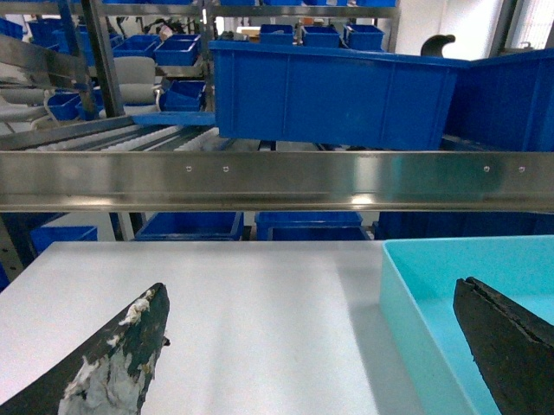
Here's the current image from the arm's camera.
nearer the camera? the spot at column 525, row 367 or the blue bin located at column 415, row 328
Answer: the spot at column 525, row 367
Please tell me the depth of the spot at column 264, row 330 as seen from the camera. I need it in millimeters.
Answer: roughly 449 millimeters
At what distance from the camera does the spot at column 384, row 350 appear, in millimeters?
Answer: roughly 416 millimeters
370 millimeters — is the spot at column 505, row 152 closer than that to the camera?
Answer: no
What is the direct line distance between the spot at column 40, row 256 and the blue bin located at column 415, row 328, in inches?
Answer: roughly 23.3 inches
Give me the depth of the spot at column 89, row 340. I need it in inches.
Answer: roughly 3.0 inches
